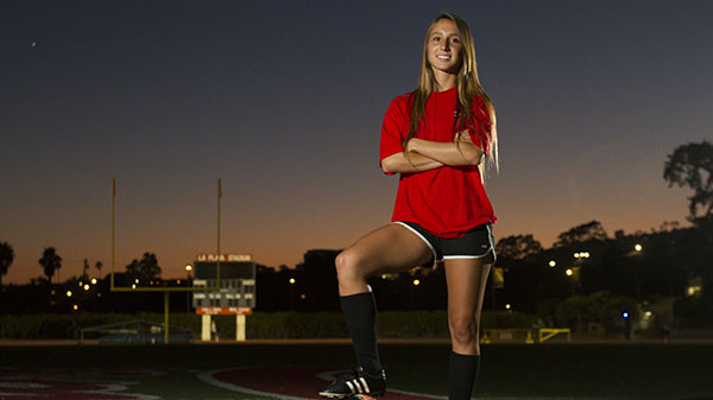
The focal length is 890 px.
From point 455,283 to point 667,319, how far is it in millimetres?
54062

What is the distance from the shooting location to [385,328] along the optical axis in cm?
4797

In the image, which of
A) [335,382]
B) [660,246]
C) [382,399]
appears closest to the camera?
[335,382]

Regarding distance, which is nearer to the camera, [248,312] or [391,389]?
[391,389]

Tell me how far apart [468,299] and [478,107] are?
0.86m

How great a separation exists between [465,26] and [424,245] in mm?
1004

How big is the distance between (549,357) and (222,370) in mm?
7796

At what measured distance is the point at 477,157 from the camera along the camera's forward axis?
372 cm

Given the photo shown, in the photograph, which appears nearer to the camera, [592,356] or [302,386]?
[302,386]

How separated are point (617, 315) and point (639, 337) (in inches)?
191

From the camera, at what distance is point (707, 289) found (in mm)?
51625

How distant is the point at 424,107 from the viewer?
3.89m

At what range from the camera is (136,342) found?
34625mm

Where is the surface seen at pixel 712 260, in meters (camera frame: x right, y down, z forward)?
(20.47, 3.49, 51.31)

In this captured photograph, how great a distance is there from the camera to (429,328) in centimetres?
4812

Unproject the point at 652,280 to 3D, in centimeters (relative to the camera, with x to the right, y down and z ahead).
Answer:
(2092, 570, 6297)

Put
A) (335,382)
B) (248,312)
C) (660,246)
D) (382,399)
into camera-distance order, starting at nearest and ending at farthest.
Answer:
(335,382), (382,399), (248,312), (660,246)

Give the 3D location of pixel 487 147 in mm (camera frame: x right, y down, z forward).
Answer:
(565, -225, 3838)

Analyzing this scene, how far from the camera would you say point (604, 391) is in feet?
28.9

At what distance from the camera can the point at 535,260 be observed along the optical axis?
7719 cm

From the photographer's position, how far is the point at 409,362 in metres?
15.1

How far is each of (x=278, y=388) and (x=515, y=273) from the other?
65.3 meters
